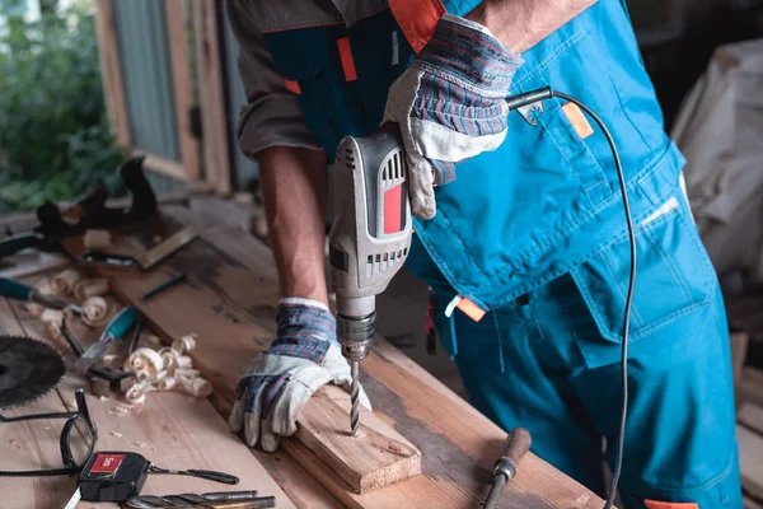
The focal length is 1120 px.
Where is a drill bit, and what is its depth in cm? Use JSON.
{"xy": [355, 398], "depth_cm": 121.9}
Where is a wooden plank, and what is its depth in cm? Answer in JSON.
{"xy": [359, 451], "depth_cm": 118.8}
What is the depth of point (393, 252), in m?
1.166
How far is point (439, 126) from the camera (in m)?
1.120
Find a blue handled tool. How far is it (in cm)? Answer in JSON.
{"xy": [107, 337], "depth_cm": 146.6}
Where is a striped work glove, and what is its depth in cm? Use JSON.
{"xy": [450, 103], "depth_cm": 112.1}
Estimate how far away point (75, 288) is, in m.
1.642
